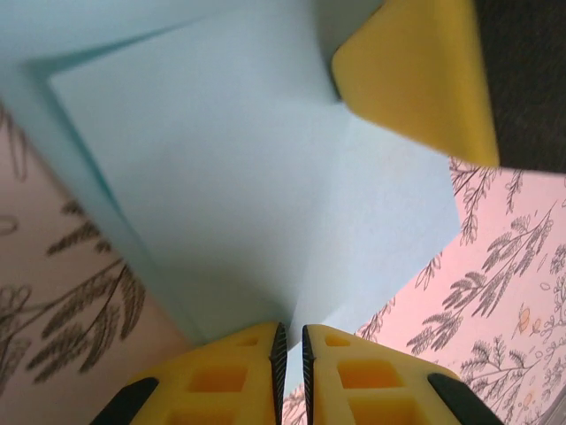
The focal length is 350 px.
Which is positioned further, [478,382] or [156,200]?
[478,382]

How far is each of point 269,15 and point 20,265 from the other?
0.226 ft

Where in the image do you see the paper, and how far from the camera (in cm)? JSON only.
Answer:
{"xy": [230, 177], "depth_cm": 7.7}

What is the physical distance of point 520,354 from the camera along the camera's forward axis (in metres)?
0.187

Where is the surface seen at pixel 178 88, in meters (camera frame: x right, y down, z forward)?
(-0.021, -0.024, 0.067)

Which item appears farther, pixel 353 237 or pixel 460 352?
pixel 460 352

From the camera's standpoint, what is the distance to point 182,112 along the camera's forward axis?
0.068m

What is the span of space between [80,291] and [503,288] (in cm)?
17.1

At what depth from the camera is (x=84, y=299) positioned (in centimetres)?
6.7

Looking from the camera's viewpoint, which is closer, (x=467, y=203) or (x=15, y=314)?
(x=15, y=314)

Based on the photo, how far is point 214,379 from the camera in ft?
0.231

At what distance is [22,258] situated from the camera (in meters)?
0.060

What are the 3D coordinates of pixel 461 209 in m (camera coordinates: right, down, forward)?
(0.065, -0.001, 0.127)

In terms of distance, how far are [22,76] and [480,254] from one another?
0.511 feet

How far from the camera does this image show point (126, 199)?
6.6 centimetres

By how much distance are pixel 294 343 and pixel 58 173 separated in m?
0.071

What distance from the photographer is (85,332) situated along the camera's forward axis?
68 millimetres

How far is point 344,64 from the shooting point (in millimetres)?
77
